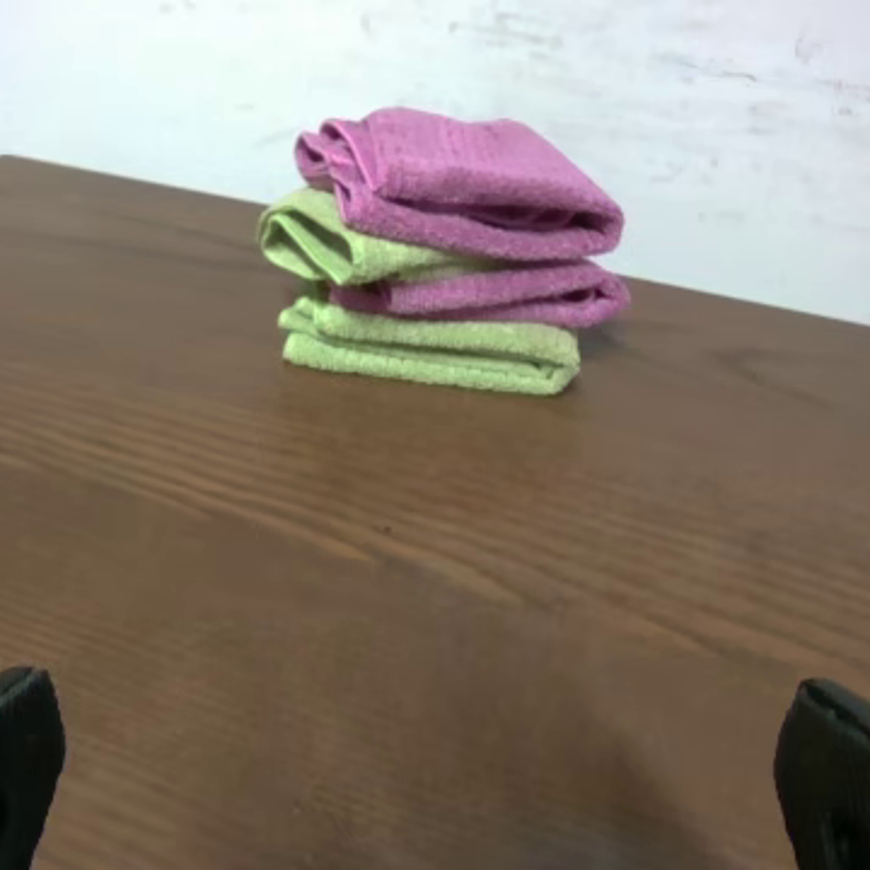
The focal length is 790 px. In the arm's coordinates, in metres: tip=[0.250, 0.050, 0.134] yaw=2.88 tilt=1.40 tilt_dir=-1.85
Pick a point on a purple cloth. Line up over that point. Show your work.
Purple cloth: pixel (448, 184)
Going straight down, the gripper lands: below the picture
Gap right in the picture ≈ 0.020 m
Gap up in the picture ≈ 0.309 m
Picture right, in the arm's axes = (cos(yaw), sin(yaw)) = (cos(2.88), sin(2.88)) = (-0.966, 0.259)
Picture up, in the arm's axes = (-sin(yaw), cos(yaw)) = (-0.259, -0.966)
Move = gap right * picture right + gap up * picture up = 0.020 * (-0.966, 0.259) + 0.309 * (-0.259, -0.966) = (-0.099, -0.293) m
Goal = tip + move = (0.250, 0.050) + (-0.099, -0.293) = (0.151, -0.243) m
Distance to move = sqrt((-0.099)^2 + (-0.293)^2) = 0.309 m
Lined up before the move (within 0.02 m)? 0.309 >= 0.02, so no
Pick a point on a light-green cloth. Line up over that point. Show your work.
Light-green cloth: pixel (513, 358)
Going straight down, the gripper lands: below the picture
Gap right in the picture ≈ 0.066 m
Gap up in the picture ≈ 0.313 m
Picture right, in the arm's axes = (cos(yaw), sin(yaw)) = (cos(2.88), sin(2.88)) = (-0.966, 0.259)
Picture up, in the arm's axes = (-sin(yaw), cos(yaw)) = (-0.259, -0.966)
Move = gap right * picture right + gap up * picture up = 0.066 * (-0.966, 0.259) + 0.313 * (-0.259, -0.966) = (-0.145, -0.285) m
Goal = tip + move = (0.250, 0.050) + (-0.145, -0.285) = (0.105, -0.235) m
Distance to move = sqrt((-0.145)^2 + (-0.285)^2) = 0.320 m
Lined up before the move (within 0.02 m)? 0.320 >= 0.02, so no
